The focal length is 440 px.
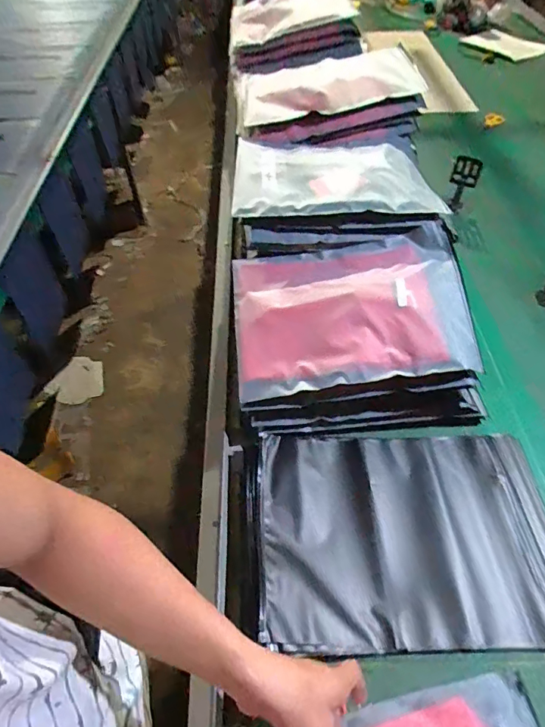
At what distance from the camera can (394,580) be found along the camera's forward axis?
1.781 feet

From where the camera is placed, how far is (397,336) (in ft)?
1.96

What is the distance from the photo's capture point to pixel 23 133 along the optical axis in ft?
4.41

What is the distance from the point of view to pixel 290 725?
0.35m

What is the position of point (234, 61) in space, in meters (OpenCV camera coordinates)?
(-0.095, -0.747, 1.094)

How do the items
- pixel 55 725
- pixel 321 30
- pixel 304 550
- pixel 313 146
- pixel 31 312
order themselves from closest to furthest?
pixel 55 725 → pixel 304 550 → pixel 313 146 → pixel 321 30 → pixel 31 312

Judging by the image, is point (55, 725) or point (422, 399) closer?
point (55, 725)

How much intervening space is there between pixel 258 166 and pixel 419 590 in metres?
0.67

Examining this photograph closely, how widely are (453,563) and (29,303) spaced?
1.49 m

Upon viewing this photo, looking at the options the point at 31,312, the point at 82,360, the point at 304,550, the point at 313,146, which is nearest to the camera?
the point at 304,550

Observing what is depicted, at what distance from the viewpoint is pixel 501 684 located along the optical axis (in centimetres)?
47.5

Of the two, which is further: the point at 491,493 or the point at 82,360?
the point at 82,360

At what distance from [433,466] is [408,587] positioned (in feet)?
0.55

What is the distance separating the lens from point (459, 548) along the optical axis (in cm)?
56.8

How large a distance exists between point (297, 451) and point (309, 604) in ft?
0.63

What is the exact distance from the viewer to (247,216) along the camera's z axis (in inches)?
26.59

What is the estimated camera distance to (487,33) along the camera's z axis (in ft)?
5.18

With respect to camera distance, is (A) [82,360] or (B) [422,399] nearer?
(B) [422,399]

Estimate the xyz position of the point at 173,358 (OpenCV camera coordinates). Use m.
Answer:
(-0.419, -0.021, 1.873)

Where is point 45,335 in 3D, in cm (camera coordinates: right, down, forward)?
(-88.1, -10.7, 171.6)

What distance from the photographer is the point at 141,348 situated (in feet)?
6.29

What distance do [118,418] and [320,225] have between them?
4.364 ft

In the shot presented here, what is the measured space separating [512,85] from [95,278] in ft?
6.17
